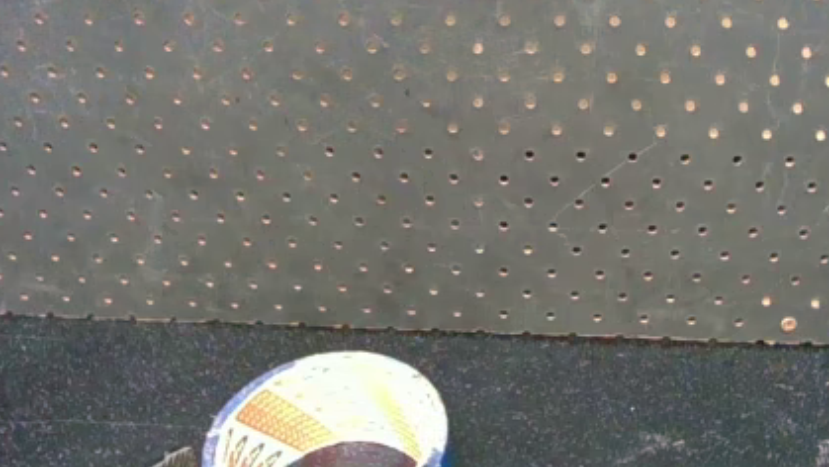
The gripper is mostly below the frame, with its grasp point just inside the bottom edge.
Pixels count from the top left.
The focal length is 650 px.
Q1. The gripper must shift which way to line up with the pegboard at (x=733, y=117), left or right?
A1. Right

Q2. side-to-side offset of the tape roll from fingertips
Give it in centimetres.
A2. 8.3 centimeters to the left

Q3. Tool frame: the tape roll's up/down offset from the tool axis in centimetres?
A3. 14.5 centimeters down

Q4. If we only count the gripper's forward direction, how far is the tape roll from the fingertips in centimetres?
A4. 13.4 centimeters

